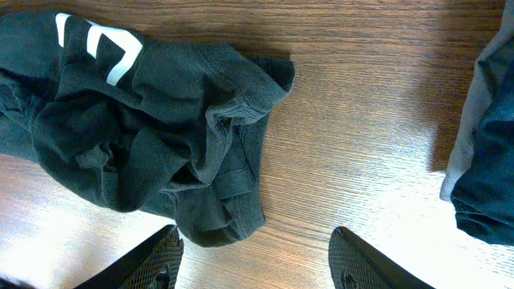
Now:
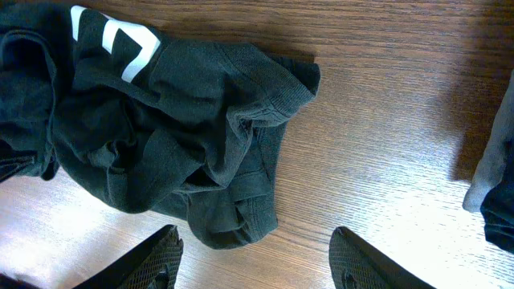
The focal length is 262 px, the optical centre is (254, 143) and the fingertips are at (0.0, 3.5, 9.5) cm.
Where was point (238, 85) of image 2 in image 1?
[216, 85]
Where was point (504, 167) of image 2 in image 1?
[473, 155]
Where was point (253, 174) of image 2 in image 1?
[237, 172]
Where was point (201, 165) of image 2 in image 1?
[185, 163]
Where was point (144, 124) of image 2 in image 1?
[131, 125]
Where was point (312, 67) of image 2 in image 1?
[286, 65]
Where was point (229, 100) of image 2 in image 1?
[209, 100]
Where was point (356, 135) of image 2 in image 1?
[335, 130]
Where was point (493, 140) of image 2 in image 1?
[462, 130]
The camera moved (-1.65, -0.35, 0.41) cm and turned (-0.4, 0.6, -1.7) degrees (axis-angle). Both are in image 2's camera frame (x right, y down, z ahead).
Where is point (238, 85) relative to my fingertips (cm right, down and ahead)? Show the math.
In image 1: (216, 85)
Lens distortion: small
With the camera's turn undone = (216, 85) rotated by (0.4, -0.6, 1.7) degrees = (215, 82)
Shift in x = 215 − 238 = -23 px
Pixels from centre = 215 − 254 = -39 px
Depth = (focal length × move right − pixels from centre × move ahead) ÷ shift = (262 × (-1.65) − (-39) × 0.41) ÷ (-23) = (-432.3 − (-15.99)) ÷ (-23) = -416.31 ÷ (-23) = 18.1 cm
Right of the camera = (x − centre x) × depth ÷ focal length = (238 − 254) × 18.1 ÷ 262 = -1.1 cm
Down from the camera = (y − centre y) × depth ÷ focal length = (85 − 143) × 18.1 ÷ 262 = -4.0 cm
From the fingertips = (right, down, depth) − fingertips = (-1.1, -4.0, 18.1) − (0.0, 3.5, 9.5) = (-1.1, -7.5, 8.6) cm
Between the fingers? no
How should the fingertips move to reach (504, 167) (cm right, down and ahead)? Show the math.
In image 1: (473, 155)
Lens distortion: small
With the camera's turn undone = (473, 155) rotated by (0.4, -0.6, 1.7) degrees = (468, 159)
Shift in x = 468 − 504 = -36 px
Pixels from centre = 468 − 254 = 214 px
Depth = (focal length × move right − pixels from centre × move ahead) ÷ shift = (262 × (-1.65) − 214 × 0.41) ÷ (-36) = (-432.3 − 87.74) ÷ (-36) = -520.04 ÷ (-36) = 14.4 cm
Right of the camera ≈ 13.9 cm
Down from the camera ≈ 1.3 cm
From the fingertips = (right, down, depth) − fingertips = (13.9, 1.3, 14.4) − (0.0, 3.5, 9.5) = (13.9, -2.2, 4.9) cm
Between the fingers? no
